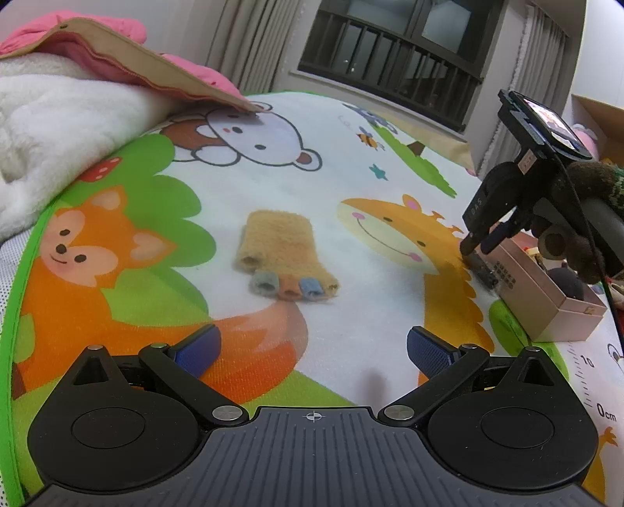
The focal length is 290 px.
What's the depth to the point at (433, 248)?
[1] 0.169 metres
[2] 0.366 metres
[2]
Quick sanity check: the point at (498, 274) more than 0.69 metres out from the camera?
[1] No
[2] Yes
[1]
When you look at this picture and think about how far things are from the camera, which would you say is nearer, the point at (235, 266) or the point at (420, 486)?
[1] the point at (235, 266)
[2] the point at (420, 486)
[2]
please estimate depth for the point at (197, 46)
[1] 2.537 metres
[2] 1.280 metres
[2]
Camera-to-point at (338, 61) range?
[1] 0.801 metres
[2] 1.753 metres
[2]
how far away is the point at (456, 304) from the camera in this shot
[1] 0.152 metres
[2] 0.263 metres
[2]
